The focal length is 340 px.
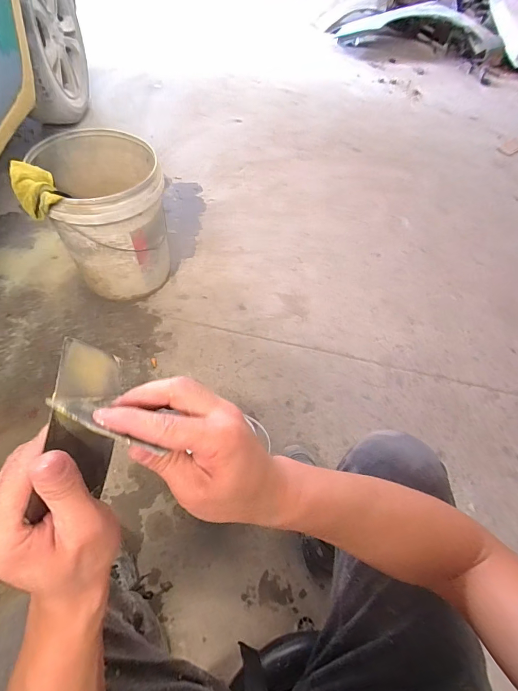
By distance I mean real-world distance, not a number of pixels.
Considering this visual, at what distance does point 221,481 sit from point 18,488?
0.113m

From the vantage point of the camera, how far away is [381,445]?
1.288ft

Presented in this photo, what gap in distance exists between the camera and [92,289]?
3.440 ft

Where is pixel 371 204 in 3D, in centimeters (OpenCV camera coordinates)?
(46.4, -58.0, 141.2)

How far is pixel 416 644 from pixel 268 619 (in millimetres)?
421

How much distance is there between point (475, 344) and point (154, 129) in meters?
1.543

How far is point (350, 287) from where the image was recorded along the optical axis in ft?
3.779

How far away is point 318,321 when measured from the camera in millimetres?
1084

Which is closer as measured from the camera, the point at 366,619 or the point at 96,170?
the point at 366,619

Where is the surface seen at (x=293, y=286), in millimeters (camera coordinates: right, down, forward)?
(116, -200, 1163)

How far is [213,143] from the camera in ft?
4.910

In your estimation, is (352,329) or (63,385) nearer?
(63,385)

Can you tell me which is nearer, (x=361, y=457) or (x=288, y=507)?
(x=288, y=507)

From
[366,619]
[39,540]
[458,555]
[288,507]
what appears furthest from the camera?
[366,619]

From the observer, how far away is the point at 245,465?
0.226 metres

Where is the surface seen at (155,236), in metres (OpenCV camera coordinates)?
(-0.283, -0.299, 0.940)

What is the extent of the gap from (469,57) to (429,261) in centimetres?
171.9

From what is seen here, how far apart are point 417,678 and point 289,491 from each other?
29.1 cm

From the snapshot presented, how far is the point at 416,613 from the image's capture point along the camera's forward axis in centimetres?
35.1

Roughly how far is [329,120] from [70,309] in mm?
1478

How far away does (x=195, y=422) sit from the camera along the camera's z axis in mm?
220

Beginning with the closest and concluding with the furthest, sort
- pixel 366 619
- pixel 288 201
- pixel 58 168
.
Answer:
1. pixel 366 619
2. pixel 58 168
3. pixel 288 201

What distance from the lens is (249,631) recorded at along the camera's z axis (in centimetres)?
66.4
